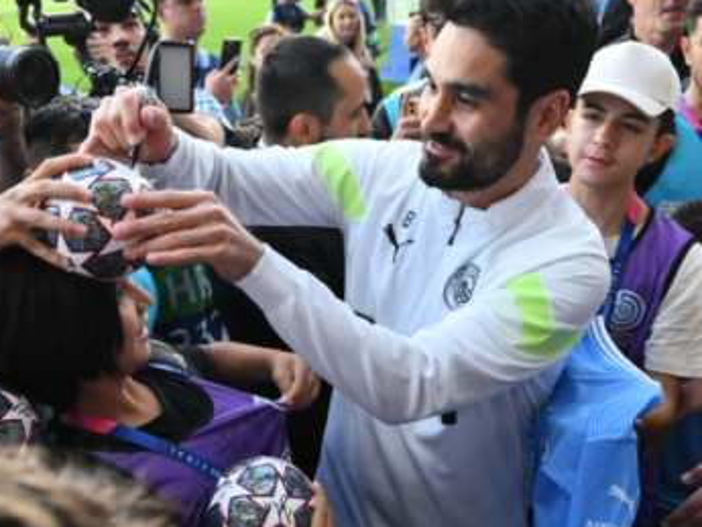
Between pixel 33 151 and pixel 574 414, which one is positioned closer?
pixel 574 414

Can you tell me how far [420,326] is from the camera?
1980mm

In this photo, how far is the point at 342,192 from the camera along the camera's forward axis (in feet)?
7.19

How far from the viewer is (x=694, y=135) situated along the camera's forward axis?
3.45 m

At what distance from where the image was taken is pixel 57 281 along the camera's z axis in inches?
57.6

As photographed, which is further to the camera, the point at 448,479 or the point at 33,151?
the point at 33,151

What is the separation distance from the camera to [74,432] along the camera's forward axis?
1.49 m

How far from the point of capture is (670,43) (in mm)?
5092

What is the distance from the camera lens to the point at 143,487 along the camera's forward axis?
1334 mm

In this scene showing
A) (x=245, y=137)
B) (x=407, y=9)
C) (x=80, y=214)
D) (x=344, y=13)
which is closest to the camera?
(x=80, y=214)

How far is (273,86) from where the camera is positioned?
11.1 ft

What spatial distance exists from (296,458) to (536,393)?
0.90m

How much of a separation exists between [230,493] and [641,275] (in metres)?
1.47

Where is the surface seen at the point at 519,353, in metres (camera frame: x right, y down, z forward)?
(0.35, 0.19, 1.70)

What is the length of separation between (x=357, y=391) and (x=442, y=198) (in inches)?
26.1

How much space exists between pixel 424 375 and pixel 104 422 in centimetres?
62

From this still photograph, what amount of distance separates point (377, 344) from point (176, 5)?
4.23m

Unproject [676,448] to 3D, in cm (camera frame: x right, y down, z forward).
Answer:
(101, 58, 254)

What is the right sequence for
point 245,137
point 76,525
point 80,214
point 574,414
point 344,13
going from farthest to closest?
point 344,13 > point 245,137 > point 574,414 > point 80,214 > point 76,525

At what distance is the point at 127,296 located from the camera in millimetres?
1595

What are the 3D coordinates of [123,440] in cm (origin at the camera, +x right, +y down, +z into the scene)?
(-42, 33, 147)

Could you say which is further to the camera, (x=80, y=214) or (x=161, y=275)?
(x=161, y=275)

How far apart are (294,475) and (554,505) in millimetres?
670
